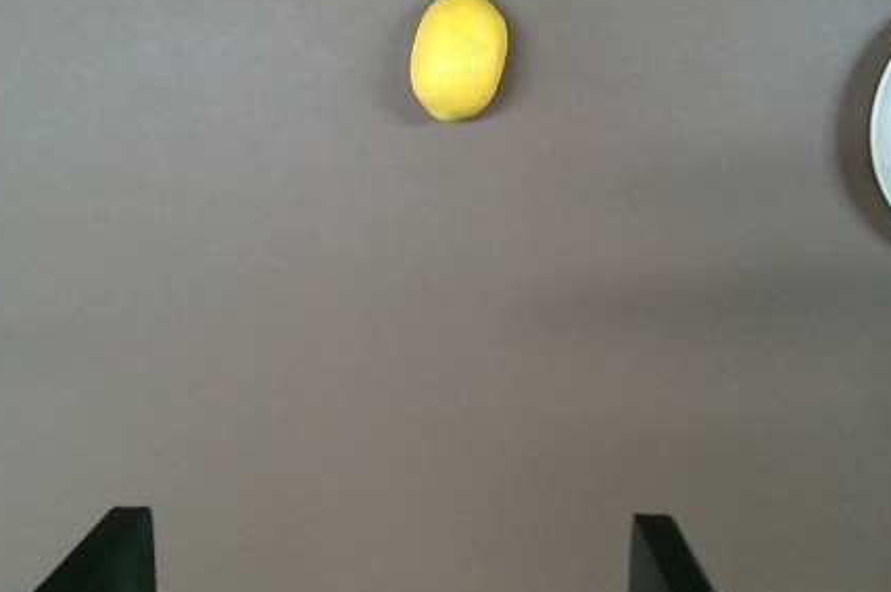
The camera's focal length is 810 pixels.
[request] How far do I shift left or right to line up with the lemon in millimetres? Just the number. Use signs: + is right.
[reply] 19
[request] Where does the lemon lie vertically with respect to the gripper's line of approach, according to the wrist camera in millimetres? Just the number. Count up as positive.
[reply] 156
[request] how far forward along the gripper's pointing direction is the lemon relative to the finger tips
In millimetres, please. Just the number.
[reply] 368
